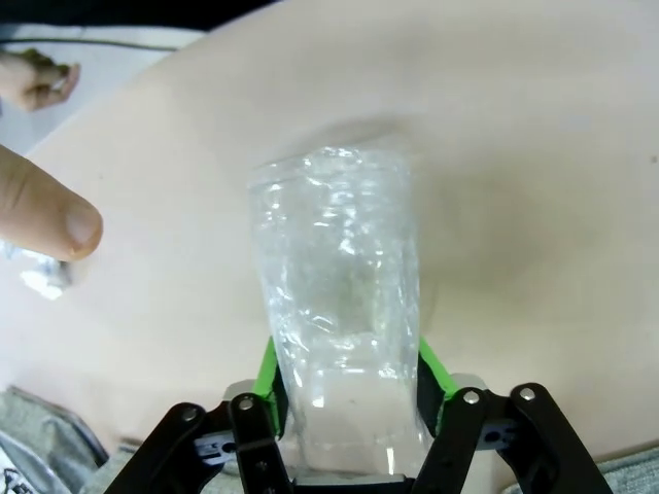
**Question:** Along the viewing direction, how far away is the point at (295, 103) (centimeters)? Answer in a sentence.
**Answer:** Measured from the camera, the point at (295, 103) is 15.3 cm away.

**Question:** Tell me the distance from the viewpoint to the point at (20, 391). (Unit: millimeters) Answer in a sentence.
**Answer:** The camera sees the point at (20, 391) at a depth of 415 mm.

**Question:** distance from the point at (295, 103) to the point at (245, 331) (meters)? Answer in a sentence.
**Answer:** The real-world distance between the point at (295, 103) and the point at (245, 331) is approximately 0.126 m.

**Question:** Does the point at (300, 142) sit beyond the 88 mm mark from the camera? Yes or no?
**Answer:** Yes.

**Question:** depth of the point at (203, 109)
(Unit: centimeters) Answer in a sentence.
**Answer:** The point at (203, 109) appears at a camera distance of 16.7 cm.

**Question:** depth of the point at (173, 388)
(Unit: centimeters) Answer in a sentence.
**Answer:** The distance from the camera to the point at (173, 388) is 25.3 cm.

